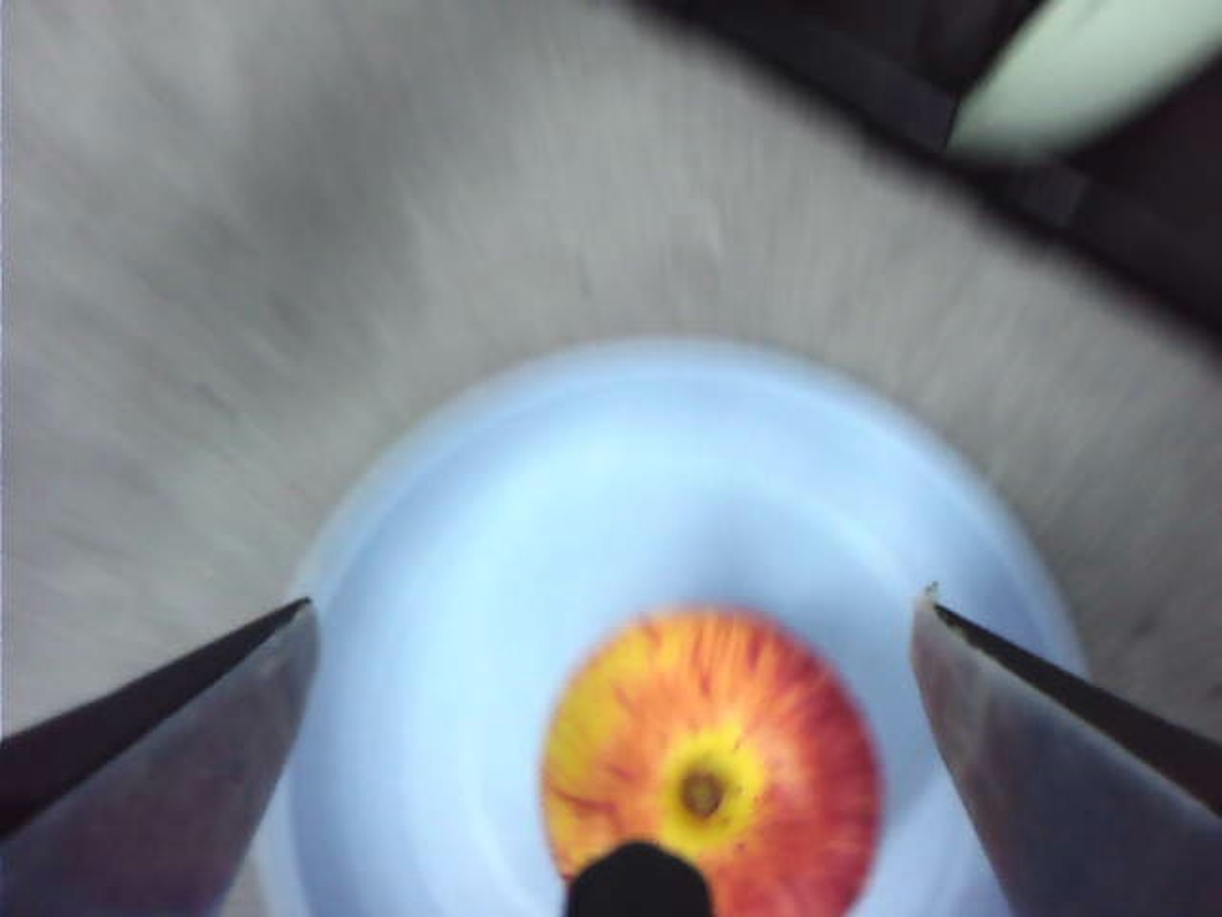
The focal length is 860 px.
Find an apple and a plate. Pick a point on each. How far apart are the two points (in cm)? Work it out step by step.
Apple: at (707, 740), depth ≈ 17.2 cm
Plate: at (608, 482), depth ≈ 24.9 cm
Difference in the image plane ≈ 5.4 cm
Depth difference = 24.9 − 17.2 = 7.7 cm
Total distance = √(difference in the image plane² + depth difference²) = √(5.4² + 7.7²) = 9.4 cm
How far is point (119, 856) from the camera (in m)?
0.083
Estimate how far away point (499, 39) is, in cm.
30.6
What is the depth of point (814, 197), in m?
0.280
